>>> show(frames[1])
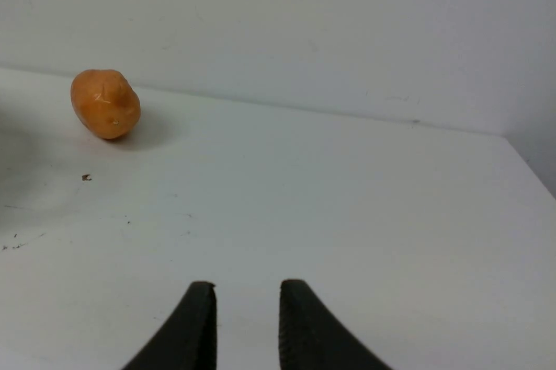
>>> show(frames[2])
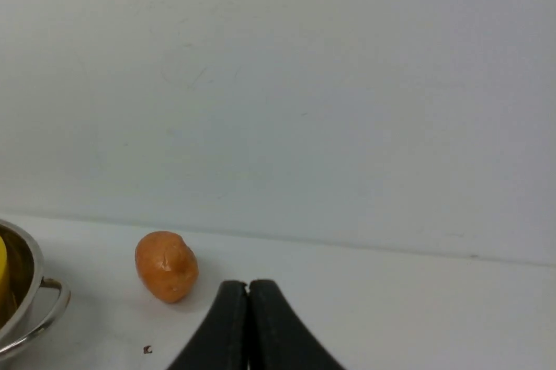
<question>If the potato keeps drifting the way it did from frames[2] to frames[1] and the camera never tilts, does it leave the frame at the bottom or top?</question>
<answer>Top</answer>
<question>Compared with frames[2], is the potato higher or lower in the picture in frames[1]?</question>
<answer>Higher</answer>
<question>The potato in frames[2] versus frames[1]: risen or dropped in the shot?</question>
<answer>Dropped</answer>
